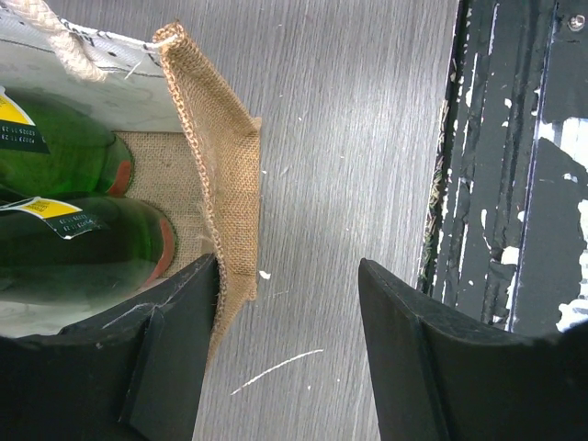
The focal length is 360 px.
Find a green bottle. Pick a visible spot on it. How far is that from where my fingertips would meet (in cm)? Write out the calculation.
Where the fingertips would meet: at (289, 263), depth ≈ 14.9 cm
Green bottle: at (74, 247), depth ≈ 17.3 cm
Forward = object depth − fingertip depth = 17.3 − 14.9 = 2.4 cm
Right of the fingertips ≈ -10.4 cm
Down from the fingertips ≈ -0.5 cm
Distance = √(forward² + right² + down²) = √(2.4² + (-10.4)² + (-0.5)²) = 10.7 cm
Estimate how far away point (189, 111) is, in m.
0.143
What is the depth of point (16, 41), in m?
0.152
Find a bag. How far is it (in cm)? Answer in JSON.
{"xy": [182, 82], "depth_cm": 13.9}
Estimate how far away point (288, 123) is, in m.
0.280
